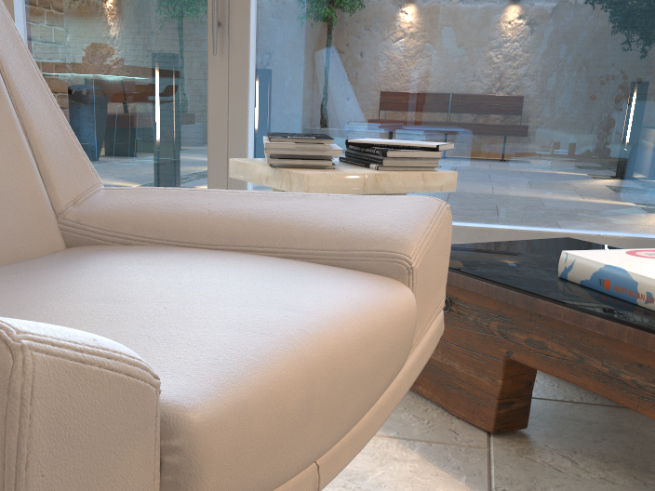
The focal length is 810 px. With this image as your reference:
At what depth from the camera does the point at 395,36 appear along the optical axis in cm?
330

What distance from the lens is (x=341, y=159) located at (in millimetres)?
2596

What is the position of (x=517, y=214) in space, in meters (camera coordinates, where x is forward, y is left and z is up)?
(3.32, -0.75, 0.11)

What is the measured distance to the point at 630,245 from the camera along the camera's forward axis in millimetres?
3205

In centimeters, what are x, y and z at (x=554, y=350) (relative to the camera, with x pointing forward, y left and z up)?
(159, -44, -20)

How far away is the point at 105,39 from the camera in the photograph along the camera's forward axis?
3.50 metres

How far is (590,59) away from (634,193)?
0.52 m

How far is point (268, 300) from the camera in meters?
1.05

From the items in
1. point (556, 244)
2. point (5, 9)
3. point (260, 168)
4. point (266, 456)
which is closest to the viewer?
point (266, 456)

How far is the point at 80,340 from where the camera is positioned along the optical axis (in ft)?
2.06

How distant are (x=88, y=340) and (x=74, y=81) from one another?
124 inches

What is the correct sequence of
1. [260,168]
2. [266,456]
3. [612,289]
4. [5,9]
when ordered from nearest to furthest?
1. [266,456]
2. [5,9]
3. [612,289]
4. [260,168]

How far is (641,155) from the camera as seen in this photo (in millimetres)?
3213

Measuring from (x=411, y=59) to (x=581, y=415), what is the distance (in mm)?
1801

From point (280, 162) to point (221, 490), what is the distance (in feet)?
5.07

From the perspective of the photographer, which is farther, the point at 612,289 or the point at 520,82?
the point at 520,82

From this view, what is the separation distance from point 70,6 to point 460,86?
163 centimetres

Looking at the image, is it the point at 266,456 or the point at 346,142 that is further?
the point at 346,142

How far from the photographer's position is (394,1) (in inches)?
129

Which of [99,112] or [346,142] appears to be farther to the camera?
[99,112]

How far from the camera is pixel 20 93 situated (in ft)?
4.68

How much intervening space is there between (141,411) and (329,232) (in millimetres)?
701

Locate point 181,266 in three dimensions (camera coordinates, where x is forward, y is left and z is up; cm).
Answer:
(124, 22, -3)
